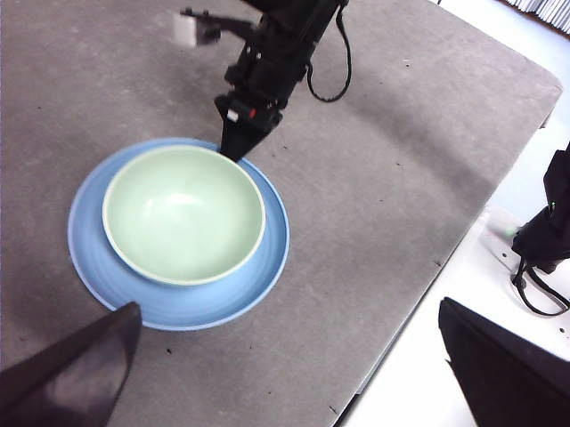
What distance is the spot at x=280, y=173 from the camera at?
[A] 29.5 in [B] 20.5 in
[B]
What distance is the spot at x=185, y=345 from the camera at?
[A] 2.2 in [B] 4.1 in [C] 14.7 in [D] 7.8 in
[C]
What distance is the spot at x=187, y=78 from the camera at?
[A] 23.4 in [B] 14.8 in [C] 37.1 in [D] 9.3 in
[A]
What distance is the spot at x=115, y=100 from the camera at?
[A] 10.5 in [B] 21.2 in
[B]
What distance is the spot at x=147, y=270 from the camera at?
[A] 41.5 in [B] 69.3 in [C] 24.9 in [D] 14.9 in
[D]
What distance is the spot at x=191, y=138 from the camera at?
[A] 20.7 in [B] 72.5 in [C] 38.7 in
[A]
